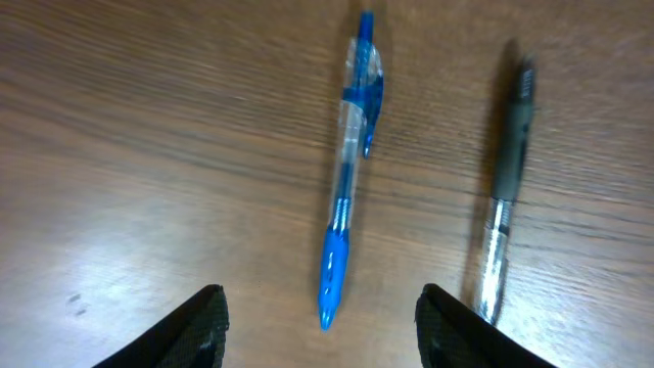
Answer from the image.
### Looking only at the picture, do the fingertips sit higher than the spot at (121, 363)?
Yes.

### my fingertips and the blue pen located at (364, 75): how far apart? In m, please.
The fingertips are 0.085 m from the blue pen located at (364, 75).

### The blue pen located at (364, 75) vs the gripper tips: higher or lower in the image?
The blue pen located at (364, 75) is higher in the image.

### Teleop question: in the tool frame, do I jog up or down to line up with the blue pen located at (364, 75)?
For pointing at the blue pen located at (364, 75), the required vertical shift in gripper coordinates is up.

